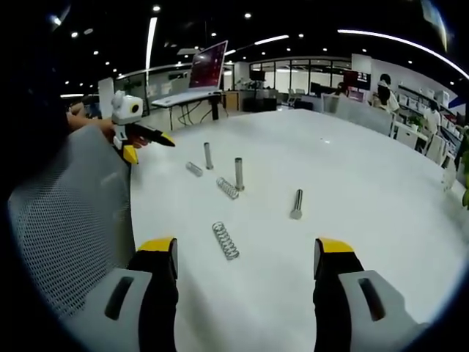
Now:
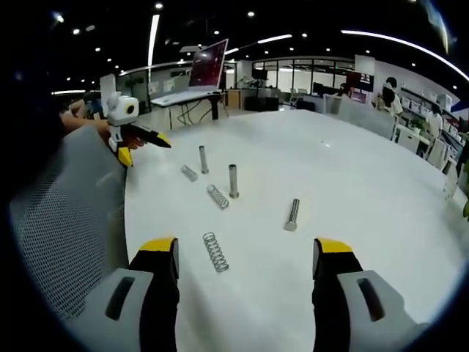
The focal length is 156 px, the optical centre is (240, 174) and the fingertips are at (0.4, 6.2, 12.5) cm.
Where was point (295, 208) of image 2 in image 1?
[299, 198]
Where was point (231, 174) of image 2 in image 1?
[237, 168]
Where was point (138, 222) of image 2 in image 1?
[144, 219]
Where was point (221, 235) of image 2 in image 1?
[230, 225]
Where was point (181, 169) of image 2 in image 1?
[186, 166]
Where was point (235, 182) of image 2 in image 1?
[241, 176]
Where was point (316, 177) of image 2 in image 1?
[316, 171]
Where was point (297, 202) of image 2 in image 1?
[300, 192]
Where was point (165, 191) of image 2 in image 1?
[171, 187]
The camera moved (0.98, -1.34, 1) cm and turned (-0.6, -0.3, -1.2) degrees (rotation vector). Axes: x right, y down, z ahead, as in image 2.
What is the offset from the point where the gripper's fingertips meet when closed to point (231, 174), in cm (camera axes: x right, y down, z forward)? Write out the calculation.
Match in image 1: (237, 168)
Lens distortion: small
Without the rotation = (237, 168) rotated by (0.6, 0.3, 1.2) degrees = (238, 166)
Shift in y = 166 - 174 = -8 px, too small to triangulate
Depth by eye ≈ 23.5 cm
Right of the camera = (x - centre x) × depth / focal length = (231 - 240) × 23.5 / 156 = -1.4 cm
Down from the camera = (y - centre y) × depth / focal length = (174 - 174) × 23.5 / 156 = 0.0 cm
From the fingertips = (right, down, depth) - fingertips = (-1.4, 0.0, 23.5) - (0.4, 6.2, 12.5) = (-1.8, -6.2, 11.0) cm
If I closed now, would that point be between the fingertips? no
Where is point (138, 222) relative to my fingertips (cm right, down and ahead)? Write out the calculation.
Match in image 1: (144, 219)
Lens distortion: too large to triangulate
Depth by eye ≈ 20.3 cm
Right of the camera ≈ -16.5 cm
Down from the camera ≈ 7.8 cm
From the fingertips = (right, down, depth) - fingertips = (-16.5, 7.8, 20.3) - (0.4, 6.2, 12.5) = (-16.9, 1.6, 7.8) cm
If I closed now, would that point be between the fingertips? no
